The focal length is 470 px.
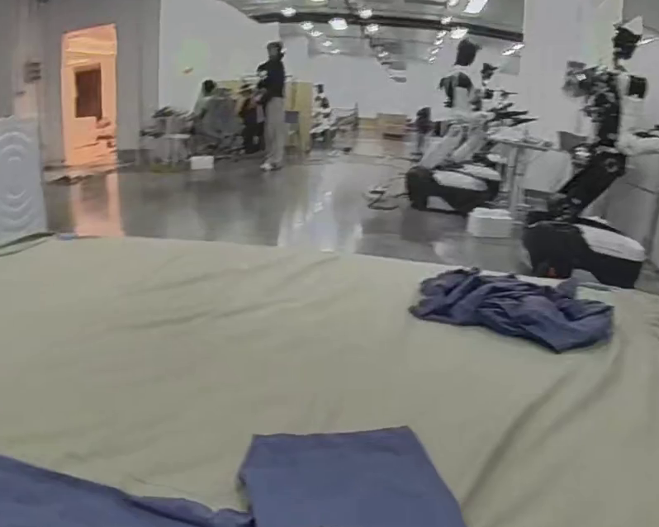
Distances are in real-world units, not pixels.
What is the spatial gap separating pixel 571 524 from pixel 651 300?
86.2 centimetres

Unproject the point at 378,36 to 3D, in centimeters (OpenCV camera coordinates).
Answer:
(79.4, -378.0, 729.0)

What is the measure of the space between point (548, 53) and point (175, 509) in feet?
21.511

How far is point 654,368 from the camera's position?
2.078 feet

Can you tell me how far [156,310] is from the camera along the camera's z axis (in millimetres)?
730

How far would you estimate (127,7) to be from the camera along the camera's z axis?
21.238 feet

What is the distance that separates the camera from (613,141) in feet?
7.531

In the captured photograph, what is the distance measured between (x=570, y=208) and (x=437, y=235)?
1.128 m

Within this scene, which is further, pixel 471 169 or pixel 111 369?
pixel 471 169

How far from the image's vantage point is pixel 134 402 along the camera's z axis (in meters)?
0.487

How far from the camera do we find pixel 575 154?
97.06 inches

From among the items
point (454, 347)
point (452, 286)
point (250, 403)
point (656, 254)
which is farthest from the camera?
point (656, 254)

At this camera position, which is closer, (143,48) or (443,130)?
(443,130)

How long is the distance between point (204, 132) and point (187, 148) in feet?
1.154

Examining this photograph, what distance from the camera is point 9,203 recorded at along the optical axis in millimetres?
2531

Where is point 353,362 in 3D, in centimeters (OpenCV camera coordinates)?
(3.2, 13.0, 61.1)

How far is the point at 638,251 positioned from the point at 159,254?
2.468 m

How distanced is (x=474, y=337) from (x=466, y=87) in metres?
3.622

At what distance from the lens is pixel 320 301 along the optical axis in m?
0.813

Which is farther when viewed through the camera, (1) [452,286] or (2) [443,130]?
(2) [443,130]

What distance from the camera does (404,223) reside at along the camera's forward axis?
371.2cm

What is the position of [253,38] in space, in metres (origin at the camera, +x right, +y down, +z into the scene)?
(-1.303, -4.004, 7.734)

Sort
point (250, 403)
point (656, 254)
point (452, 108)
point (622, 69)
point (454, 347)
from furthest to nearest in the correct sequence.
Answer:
point (452, 108) > point (656, 254) > point (622, 69) > point (454, 347) > point (250, 403)
